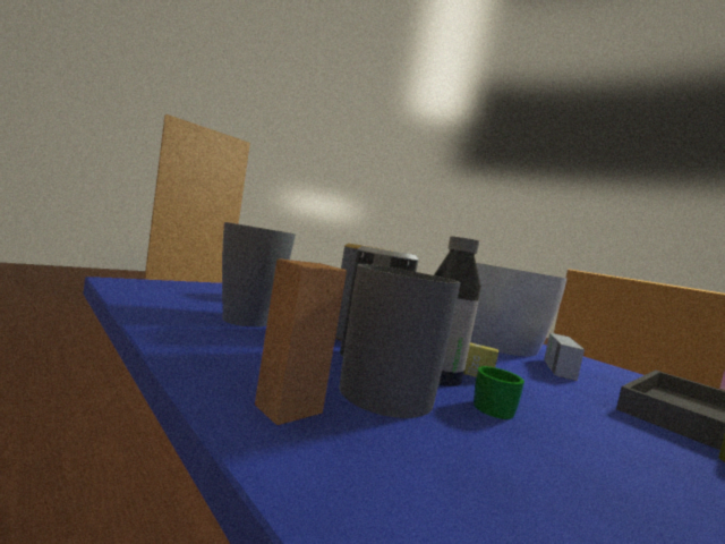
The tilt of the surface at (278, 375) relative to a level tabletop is 90°.
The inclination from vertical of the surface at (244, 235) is 3°.
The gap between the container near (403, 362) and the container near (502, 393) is 3.6cm.
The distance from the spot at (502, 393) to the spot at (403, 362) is 9.7cm.
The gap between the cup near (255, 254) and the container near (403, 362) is 14.9cm.
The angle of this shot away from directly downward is 85°.
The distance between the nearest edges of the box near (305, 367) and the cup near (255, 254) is 17.5cm.
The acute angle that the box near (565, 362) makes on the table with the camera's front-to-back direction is 17°.
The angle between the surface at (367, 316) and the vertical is 1°.
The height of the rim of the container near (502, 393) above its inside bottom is 3.0cm.
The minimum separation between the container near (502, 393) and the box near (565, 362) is 17.3cm.
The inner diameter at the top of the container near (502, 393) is 3.3cm.
